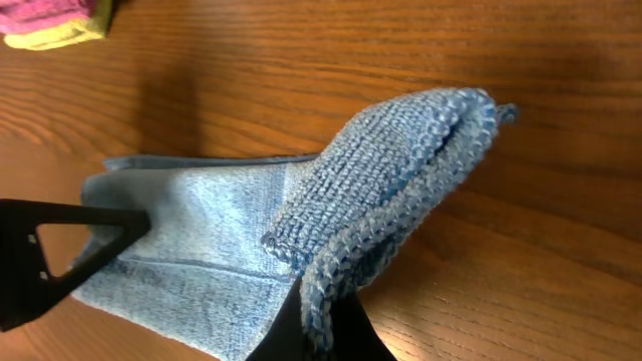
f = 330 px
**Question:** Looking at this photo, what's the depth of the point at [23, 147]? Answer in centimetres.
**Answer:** 35.1

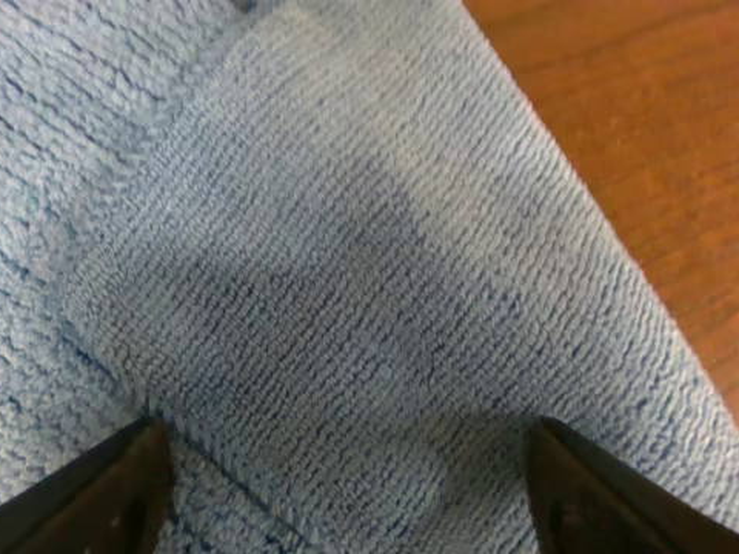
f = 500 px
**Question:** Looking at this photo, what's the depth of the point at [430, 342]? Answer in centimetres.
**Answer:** 9.8

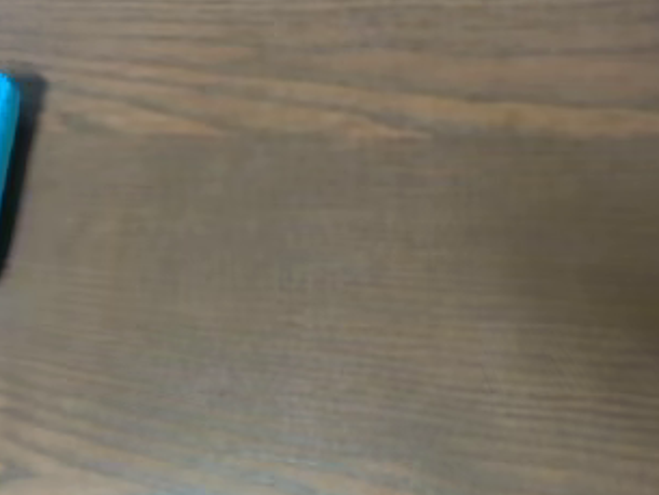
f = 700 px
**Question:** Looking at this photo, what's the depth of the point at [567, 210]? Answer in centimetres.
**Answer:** 30.8

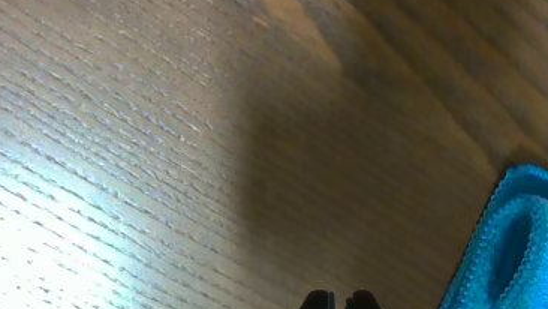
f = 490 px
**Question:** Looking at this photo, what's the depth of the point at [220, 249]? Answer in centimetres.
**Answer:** 16.5

